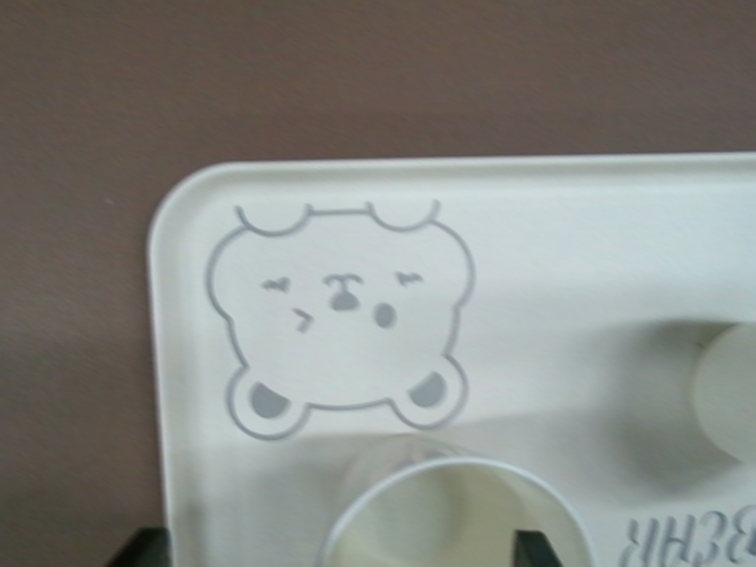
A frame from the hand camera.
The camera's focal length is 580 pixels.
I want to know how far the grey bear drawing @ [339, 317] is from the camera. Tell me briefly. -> Roughly 0.228 m from the viewpoint.
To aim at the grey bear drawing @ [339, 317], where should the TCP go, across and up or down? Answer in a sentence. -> You'd go 0.005 m left and 0.066 m up.
